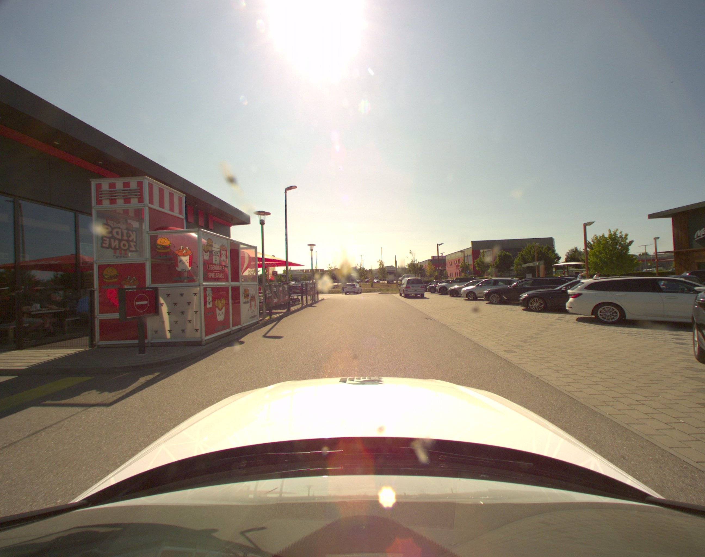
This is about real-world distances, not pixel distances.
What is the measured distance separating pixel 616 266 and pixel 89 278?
223ft

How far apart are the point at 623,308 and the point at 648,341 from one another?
250 cm

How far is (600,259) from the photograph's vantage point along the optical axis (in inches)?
858

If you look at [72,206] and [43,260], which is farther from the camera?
[43,260]

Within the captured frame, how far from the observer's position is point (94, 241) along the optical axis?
5.88m

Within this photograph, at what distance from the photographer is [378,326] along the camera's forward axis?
337 inches

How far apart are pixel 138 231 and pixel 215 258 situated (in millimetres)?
2599

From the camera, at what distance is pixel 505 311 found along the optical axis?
11.8m

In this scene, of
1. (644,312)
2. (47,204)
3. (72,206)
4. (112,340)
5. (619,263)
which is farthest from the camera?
(619,263)

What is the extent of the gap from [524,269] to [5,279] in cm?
8050

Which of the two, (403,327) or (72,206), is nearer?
(403,327)

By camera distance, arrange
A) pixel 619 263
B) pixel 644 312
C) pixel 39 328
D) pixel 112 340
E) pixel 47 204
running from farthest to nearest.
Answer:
pixel 619 263
pixel 47 204
pixel 644 312
pixel 39 328
pixel 112 340

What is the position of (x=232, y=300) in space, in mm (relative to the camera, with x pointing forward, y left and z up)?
(7123, 3383, -637)

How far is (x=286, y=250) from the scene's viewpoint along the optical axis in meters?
12.7

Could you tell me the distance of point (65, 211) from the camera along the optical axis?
9.24m

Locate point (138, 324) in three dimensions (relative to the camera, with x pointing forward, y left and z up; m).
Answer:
(5.90, 4.91, -1.06)

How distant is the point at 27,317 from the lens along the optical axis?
6.04 meters

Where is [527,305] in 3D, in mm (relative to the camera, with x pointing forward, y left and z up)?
(11879, -7662, -1256)

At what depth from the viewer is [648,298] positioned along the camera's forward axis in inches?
301

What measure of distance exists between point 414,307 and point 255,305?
8843 millimetres

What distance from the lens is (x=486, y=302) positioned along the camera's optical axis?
16504mm

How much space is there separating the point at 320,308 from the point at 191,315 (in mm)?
8492

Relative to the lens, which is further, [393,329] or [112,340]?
[393,329]
